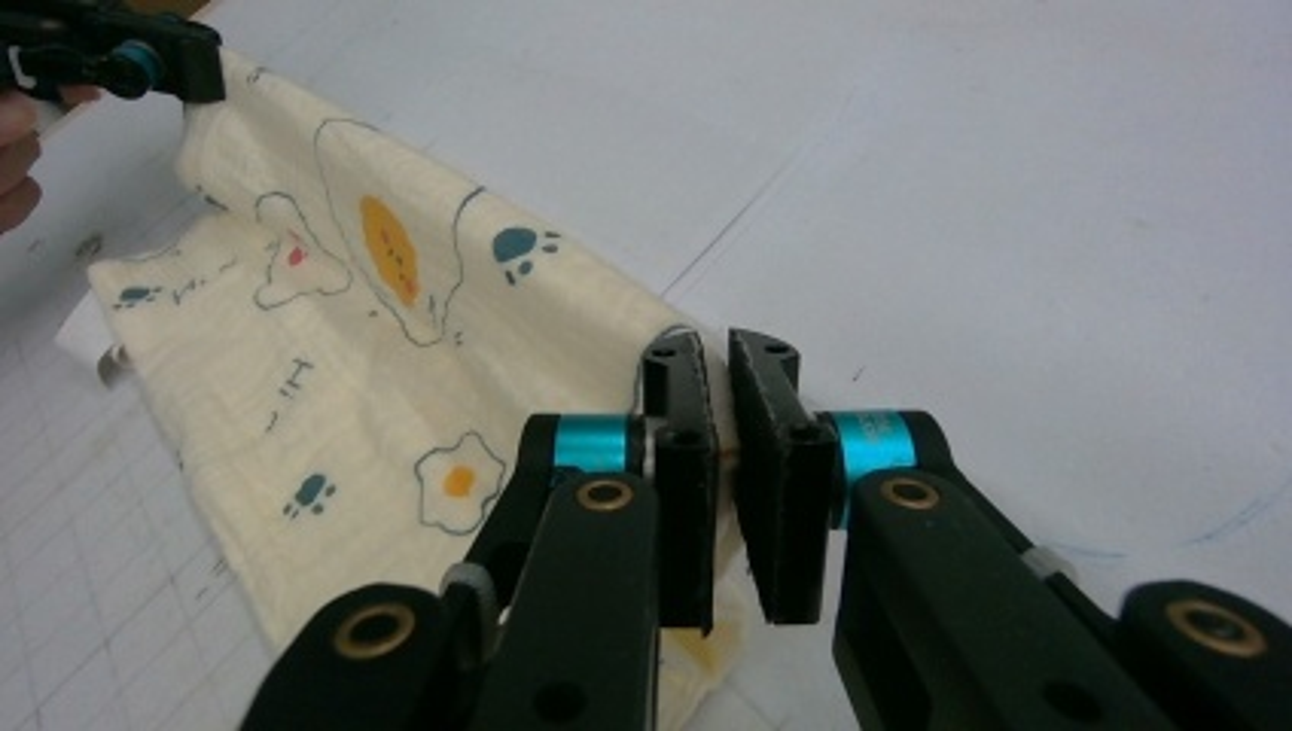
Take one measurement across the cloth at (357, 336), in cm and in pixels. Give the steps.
True span ≈ 12.9 cm
Endpoints: (220, 542), (464, 177)
Apparent span = √((464 − 220)² + (542 − 177)²) = 439 px
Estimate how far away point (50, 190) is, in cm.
38.5
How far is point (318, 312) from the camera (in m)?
0.235
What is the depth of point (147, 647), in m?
0.186
